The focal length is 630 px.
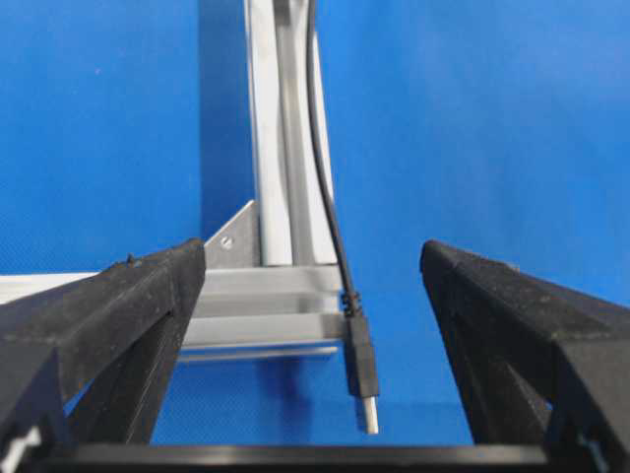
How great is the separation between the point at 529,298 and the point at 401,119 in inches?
8.50

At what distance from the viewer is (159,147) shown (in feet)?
0.924

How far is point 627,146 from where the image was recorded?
325 millimetres

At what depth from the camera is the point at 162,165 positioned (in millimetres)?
278

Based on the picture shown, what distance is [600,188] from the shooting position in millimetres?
311

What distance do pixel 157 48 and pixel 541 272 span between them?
21.0 cm

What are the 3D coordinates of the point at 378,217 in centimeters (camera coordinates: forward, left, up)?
(28.5, -3.4, 0.7)

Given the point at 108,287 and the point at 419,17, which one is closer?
the point at 108,287

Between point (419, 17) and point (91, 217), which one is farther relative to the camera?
point (419, 17)

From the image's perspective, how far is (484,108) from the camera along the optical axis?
0.320m

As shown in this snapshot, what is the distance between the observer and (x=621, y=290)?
290 mm

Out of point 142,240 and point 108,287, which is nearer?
point 108,287

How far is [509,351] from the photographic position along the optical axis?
0.102 metres

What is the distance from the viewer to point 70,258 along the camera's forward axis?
0.838 feet

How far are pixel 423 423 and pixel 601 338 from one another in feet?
0.580

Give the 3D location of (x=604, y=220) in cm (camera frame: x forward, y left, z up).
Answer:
(30.4, -14.6, 0.6)

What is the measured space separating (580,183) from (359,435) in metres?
0.168

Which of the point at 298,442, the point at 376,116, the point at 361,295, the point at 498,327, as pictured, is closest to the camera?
the point at 498,327

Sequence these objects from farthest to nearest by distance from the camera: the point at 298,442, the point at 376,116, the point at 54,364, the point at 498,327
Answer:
the point at 376,116, the point at 298,442, the point at 498,327, the point at 54,364

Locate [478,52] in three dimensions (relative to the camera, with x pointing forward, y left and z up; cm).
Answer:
(33.5, -9.4, 9.6)

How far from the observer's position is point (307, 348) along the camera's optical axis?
24.0 centimetres

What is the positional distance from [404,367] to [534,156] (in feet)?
0.428

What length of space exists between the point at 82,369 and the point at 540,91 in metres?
0.303
